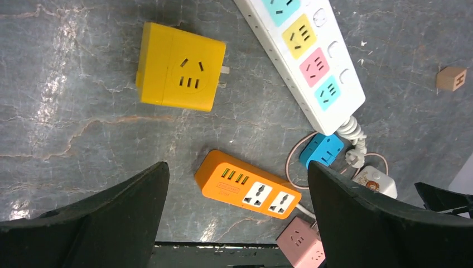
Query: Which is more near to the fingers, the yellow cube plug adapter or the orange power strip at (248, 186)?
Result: yellow cube plug adapter
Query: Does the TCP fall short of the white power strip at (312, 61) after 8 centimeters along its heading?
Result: Yes
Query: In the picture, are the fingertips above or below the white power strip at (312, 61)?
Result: Below
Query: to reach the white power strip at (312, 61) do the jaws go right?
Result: Yes
